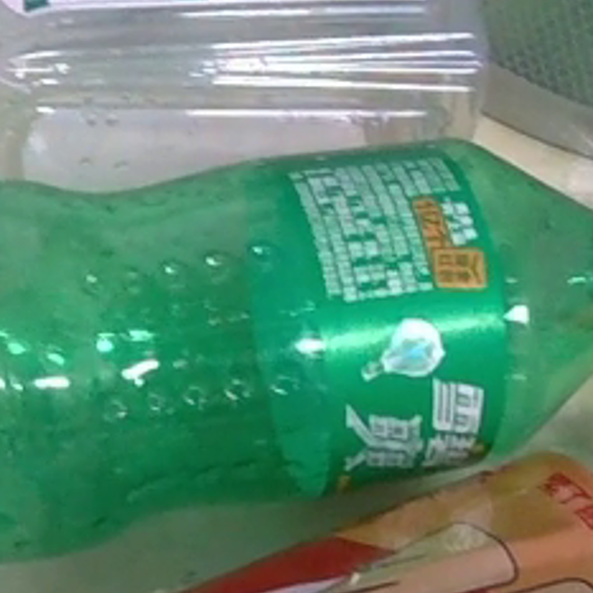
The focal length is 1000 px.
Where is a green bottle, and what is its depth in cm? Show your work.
Pixel: (314, 324)
Edges: (276, 161), (316, 495)
Size in pixels = √((316 − 276)² + (495 − 161)²) = 336 px
Actual size ≈ 5.6 cm
Distance from the camera = focal length × actual size ÷ size in pixels = 1000 × 5.6 ÷ 336 = 16.7 cm
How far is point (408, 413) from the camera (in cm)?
16.3
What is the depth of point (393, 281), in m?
0.157
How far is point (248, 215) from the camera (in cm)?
15.6
